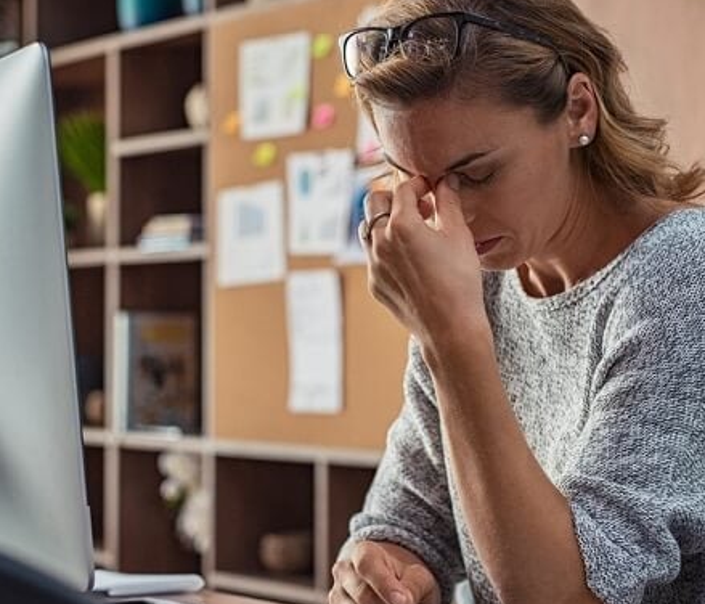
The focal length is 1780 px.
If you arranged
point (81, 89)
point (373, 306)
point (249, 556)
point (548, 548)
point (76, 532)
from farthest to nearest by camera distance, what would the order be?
1. point (81, 89)
2. point (249, 556)
3. point (373, 306)
4. point (548, 548)
5. point (76, 532)

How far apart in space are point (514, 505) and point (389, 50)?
45cm

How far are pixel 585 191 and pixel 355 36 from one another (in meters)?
0.28

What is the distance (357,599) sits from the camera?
1.57 m

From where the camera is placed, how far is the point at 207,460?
400cm

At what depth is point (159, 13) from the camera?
438 cm

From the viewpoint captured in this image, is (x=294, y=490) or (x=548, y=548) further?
(x=294, y=490)

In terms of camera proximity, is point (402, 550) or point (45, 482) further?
point (402, 550)

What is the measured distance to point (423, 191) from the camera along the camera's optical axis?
5.49 ft

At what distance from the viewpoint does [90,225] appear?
474 cm

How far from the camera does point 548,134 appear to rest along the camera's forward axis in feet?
5.56

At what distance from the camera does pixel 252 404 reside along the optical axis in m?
3.82

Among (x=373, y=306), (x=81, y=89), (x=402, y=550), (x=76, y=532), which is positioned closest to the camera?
(x=76, y=532)

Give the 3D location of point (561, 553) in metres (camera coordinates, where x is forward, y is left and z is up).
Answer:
(1.46, -0.17, -0.21)

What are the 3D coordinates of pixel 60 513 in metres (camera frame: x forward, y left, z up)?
(1.25, 0.21, -0.15)

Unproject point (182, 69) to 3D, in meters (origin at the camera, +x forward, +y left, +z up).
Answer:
(4.48, 0.43, 0.59)

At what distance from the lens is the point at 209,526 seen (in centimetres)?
402

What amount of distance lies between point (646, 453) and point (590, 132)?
37 centimetres

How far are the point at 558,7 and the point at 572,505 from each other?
50cm

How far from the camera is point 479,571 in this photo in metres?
1.77

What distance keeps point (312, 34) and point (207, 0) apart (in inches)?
20.3

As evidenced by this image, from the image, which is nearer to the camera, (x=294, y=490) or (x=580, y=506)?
(x=580, y=506)

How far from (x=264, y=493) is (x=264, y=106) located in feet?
2.97
